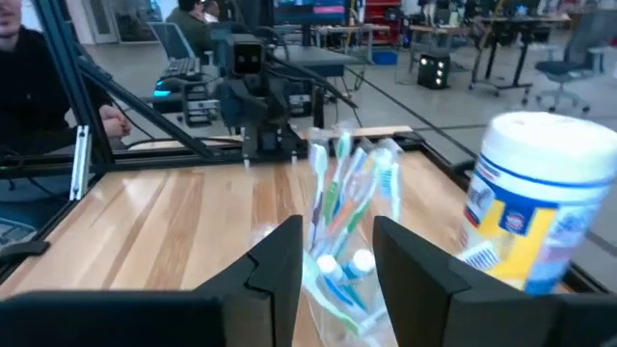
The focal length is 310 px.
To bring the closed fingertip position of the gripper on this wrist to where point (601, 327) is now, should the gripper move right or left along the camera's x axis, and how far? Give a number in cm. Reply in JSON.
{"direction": "right", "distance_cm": 2.3}

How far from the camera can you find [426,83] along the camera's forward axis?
4965mm

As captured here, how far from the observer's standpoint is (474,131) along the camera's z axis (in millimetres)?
3290

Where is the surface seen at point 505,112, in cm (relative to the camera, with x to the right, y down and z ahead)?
(246.0, -77.5, 387.1)

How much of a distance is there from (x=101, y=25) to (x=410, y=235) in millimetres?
5759

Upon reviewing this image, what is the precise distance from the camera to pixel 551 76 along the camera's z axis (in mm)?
3863

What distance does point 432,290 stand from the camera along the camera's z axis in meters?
0.065

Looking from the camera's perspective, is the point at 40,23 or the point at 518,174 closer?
the point at 518,174

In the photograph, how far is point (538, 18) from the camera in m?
4.268

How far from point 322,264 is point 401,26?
6.320 meters

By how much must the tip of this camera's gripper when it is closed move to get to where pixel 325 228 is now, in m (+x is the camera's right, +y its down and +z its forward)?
(0.011, 0.049, 0.282)

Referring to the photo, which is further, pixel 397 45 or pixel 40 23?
pixel 397 45

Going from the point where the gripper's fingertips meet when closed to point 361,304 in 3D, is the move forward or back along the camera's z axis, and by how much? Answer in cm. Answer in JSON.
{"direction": "forward", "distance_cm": 20.9}

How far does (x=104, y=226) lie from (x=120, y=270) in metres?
0.122

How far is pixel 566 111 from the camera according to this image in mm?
3758

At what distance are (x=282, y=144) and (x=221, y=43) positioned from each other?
0.314 meters

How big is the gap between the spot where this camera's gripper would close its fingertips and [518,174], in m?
0.249

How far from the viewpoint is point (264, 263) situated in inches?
2.73

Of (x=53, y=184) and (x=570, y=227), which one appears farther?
(x=53, y=184)

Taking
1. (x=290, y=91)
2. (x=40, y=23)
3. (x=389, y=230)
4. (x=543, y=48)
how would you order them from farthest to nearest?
(x=543, y=48)
(x=40, y=23)
(x=290, y=91)
(x=389, y=230)

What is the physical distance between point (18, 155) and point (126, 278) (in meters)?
0.508

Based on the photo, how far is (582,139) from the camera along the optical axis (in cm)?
26.8

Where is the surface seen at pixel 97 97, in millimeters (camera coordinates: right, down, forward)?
(-429, -157, 634)

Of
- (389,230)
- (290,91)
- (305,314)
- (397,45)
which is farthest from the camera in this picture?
(397,45)

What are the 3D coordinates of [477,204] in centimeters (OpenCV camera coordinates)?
(17.9, 3.2, 33.0)

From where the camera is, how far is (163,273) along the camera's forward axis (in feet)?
1.378

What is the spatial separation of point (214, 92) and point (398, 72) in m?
5.836
